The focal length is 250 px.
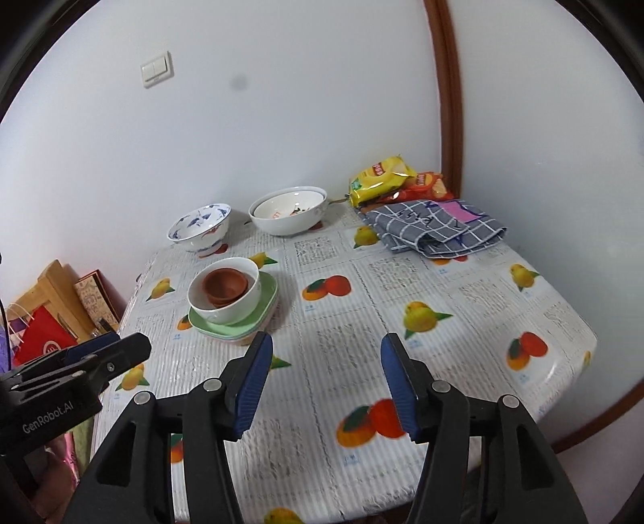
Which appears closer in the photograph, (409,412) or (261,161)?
(409,412)

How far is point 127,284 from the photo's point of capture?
686mm

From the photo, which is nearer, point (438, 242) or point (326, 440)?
point (326, 440)

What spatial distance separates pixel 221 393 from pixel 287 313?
1.055 ft

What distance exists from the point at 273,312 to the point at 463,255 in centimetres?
37.3

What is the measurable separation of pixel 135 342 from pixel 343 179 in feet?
2.210

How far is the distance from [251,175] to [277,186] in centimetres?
8.0

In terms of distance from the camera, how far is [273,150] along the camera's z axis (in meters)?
0.597

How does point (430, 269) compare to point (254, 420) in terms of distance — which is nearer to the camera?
point (254, 420)

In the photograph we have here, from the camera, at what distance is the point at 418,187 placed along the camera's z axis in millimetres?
581

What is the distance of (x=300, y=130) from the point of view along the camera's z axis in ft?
1.905

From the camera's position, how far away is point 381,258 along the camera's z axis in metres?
0.465

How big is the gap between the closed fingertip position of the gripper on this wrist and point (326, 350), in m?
0.209

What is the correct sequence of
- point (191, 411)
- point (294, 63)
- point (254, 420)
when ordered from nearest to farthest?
point (191, 411), point (254, 420), point (294, 63)

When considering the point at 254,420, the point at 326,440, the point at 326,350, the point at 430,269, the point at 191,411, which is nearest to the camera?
the point at 191,411

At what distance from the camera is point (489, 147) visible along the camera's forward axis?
0.519 m

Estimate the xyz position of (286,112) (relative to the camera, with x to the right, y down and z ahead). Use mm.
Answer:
(-107, -423, 543)

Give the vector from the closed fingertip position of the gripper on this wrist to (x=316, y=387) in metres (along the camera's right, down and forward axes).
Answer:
(-0.014, 0.104, 0.158)

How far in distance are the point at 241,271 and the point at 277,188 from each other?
0.355 metres

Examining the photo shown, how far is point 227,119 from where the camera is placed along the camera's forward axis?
0.513m

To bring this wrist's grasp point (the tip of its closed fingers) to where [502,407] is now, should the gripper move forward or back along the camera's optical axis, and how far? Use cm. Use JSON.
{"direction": "back", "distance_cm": 6.9}

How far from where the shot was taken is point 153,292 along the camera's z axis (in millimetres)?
482

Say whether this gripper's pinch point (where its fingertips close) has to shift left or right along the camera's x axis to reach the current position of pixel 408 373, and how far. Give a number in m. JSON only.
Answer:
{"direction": "right", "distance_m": 0.030}

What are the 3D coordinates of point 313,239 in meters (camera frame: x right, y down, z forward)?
(-0.031, -0.076, 0.536)

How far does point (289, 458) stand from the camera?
218 mm

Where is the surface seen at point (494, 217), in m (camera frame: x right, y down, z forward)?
(0.495, -0.170, 0.604)

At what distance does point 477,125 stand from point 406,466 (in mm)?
800
